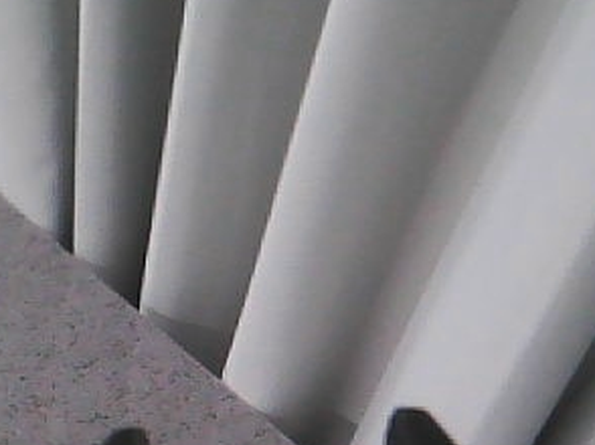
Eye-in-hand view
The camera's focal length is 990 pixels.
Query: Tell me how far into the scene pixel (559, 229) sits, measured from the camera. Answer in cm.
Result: Approximately 42.0 cm
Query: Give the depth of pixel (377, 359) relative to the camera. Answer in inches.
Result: Approximately 22.8 in
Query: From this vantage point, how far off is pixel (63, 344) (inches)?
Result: Approximately 24.7 in
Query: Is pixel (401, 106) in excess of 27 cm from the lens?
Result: Yes
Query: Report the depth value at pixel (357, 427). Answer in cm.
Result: Approximately 61.5 cm
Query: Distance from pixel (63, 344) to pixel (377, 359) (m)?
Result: Approximately 0.200 m
